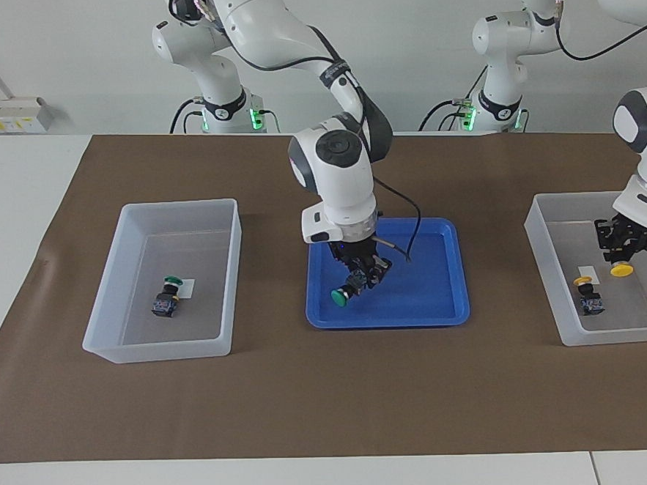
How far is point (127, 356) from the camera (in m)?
0.86
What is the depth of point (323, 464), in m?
0.77
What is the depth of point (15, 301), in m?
0.93
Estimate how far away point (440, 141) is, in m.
1.24
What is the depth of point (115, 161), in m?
1.17
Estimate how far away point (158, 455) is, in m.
0.77
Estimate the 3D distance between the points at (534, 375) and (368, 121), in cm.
57.6
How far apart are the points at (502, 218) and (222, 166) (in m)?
0.72
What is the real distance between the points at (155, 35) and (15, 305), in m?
0.67
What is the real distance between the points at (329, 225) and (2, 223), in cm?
84.1
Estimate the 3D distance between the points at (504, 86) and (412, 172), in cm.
36.3
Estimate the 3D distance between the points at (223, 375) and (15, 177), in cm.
77.5
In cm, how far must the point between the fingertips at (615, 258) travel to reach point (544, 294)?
15.7
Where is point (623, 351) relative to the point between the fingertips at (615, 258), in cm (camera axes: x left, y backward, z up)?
-2.0, -0.5, -18.5
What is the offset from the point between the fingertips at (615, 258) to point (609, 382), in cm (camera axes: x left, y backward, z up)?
2.8, 3.4, -23.5
